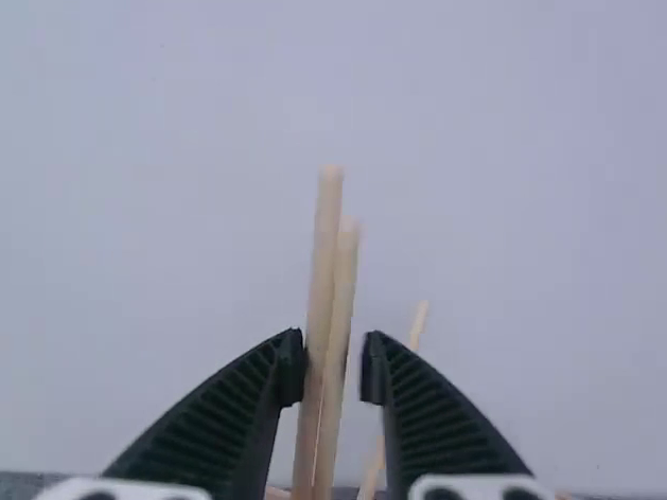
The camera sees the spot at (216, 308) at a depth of 13.2 inches.
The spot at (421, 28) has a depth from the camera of 10.6 inches.
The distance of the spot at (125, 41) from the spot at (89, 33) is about 0.8 inches.
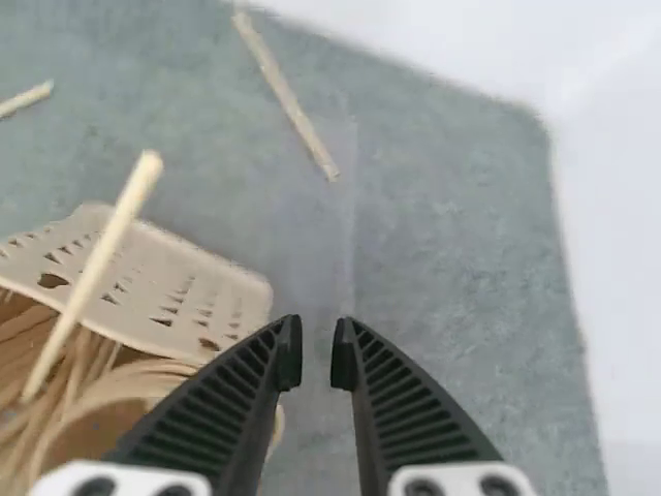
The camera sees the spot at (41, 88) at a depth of 14.5 inches.
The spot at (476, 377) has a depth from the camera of 17.1 inches.
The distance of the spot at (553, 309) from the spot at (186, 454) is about 19.8 inches.
